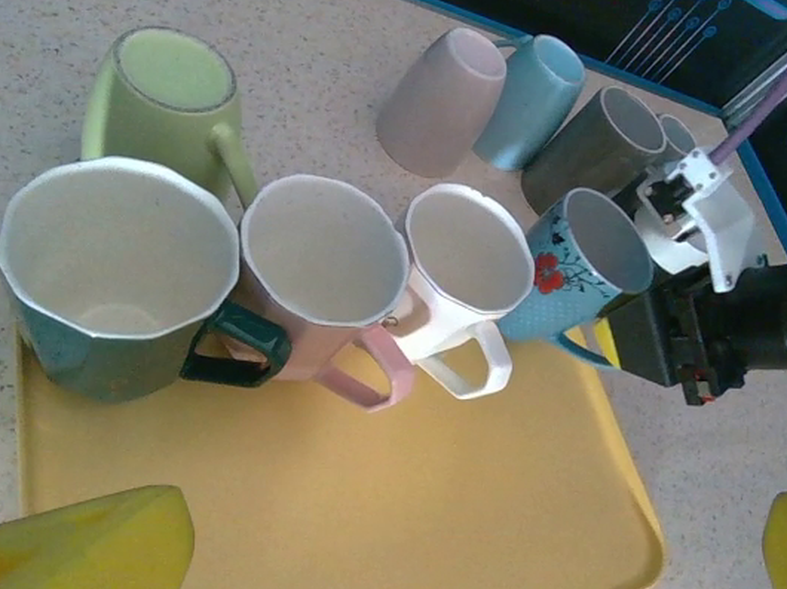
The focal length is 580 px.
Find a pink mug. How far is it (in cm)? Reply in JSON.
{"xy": [324, 272], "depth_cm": 29.4}
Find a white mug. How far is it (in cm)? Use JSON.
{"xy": [472, 264], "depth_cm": 35.4}
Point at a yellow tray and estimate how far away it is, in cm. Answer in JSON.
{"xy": [440, 528], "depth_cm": 35.8}
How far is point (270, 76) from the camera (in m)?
0.460
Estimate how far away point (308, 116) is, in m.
0.460
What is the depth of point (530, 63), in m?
0.484
